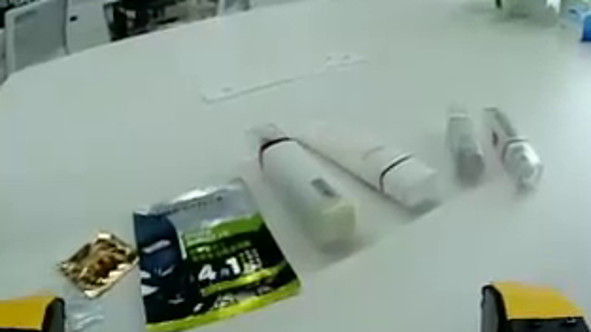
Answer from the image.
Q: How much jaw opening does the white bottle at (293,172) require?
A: 4.5 cm
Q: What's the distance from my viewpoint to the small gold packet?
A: 31.4 cm
